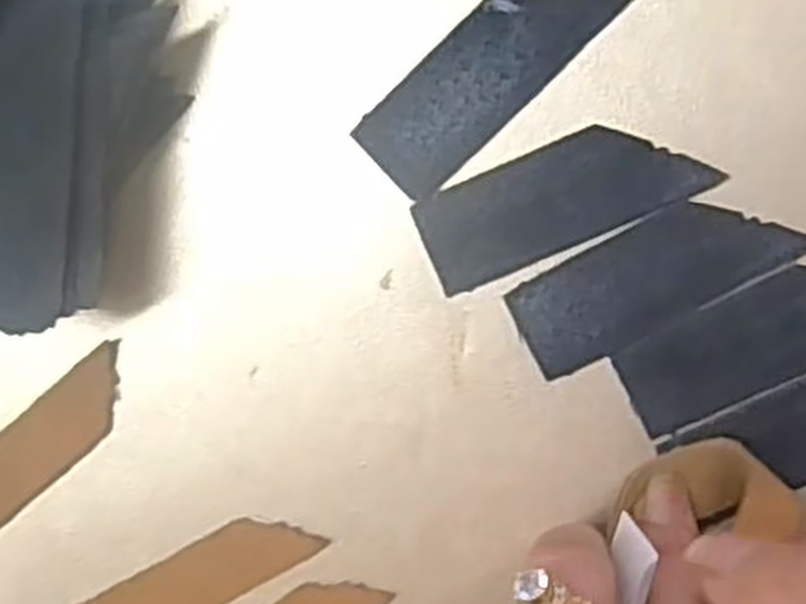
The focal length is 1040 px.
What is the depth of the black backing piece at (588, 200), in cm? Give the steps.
Opposite edges: (442, 290), (719, 172)
True size ≈ 6.7 cm
Size in pixels = sqrt((719 - 442)^2 + (290 - 172)^2) = 301 px
Depth = focal length * true size / size in pixels = 1040 * 6.7 / 301 = 23.1 cm
